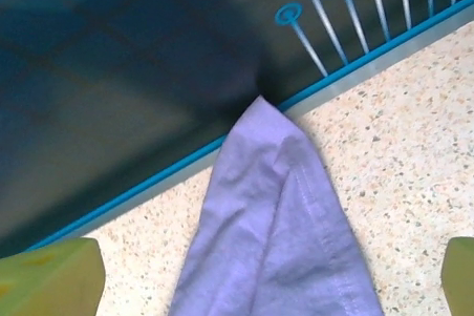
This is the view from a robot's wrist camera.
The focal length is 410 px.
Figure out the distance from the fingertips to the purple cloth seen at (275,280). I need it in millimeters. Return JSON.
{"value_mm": 210}
